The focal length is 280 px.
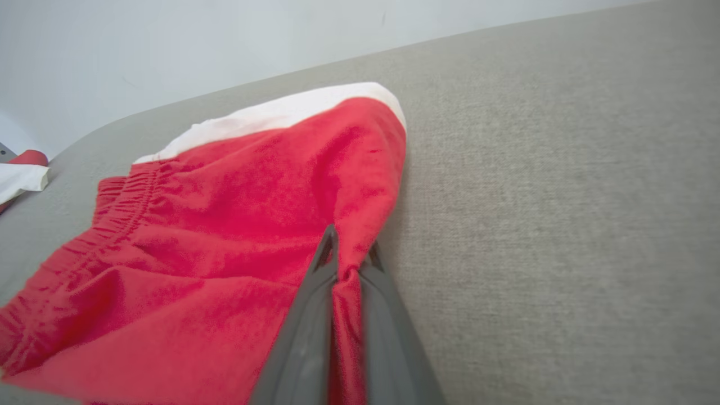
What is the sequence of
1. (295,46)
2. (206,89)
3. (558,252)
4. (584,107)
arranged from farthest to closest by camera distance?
(206,89), (295,46), (584,107), (558,252)

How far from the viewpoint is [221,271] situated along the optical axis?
12.5 centimetres

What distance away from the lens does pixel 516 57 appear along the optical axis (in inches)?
8.09

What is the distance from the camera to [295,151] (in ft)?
0.425

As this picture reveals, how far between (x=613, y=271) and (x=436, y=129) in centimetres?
11.1

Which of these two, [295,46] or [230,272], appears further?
[295,46]

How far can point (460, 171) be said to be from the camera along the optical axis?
0.140 metres

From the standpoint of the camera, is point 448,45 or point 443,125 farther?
point 448,45

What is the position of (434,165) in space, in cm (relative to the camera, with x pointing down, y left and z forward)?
(-3.1, -3.8, 14.7)

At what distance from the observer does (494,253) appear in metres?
0.110

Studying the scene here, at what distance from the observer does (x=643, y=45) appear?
17.8 cm

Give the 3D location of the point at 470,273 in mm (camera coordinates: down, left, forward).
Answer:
(19, -42, 107)

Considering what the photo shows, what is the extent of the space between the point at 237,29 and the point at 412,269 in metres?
0.593

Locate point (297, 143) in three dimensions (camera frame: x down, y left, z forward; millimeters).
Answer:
(-38, 30, 130)

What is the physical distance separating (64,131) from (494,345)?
3.792 feet

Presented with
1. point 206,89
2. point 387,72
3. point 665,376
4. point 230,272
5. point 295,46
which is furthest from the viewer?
point 206,89

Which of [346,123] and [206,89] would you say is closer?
[346,123]

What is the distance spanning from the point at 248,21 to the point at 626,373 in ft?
2.105

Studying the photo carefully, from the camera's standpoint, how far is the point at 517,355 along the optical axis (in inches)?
3.48

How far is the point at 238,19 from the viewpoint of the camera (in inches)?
19.16

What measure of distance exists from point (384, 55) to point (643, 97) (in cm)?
21.5

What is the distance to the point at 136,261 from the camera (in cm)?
12.9

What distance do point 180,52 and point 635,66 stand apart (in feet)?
2.310
